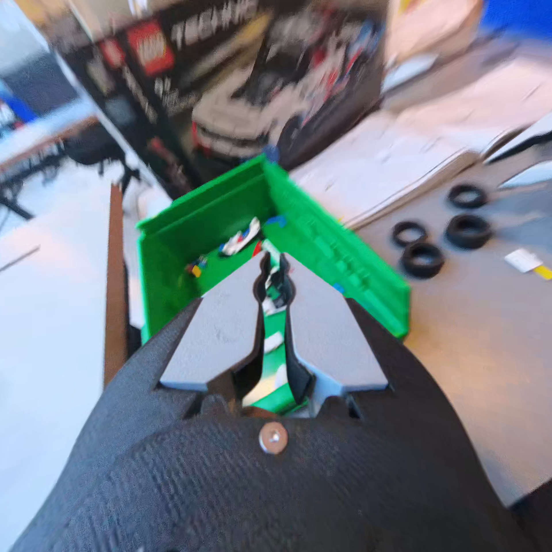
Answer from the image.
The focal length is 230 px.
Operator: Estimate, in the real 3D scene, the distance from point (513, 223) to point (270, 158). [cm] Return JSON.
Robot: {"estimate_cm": 37.5}
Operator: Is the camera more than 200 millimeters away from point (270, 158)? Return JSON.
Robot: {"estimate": true}
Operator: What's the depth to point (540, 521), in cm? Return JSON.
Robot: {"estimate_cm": 16.1}
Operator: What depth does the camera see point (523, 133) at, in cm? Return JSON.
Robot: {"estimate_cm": 24.1}
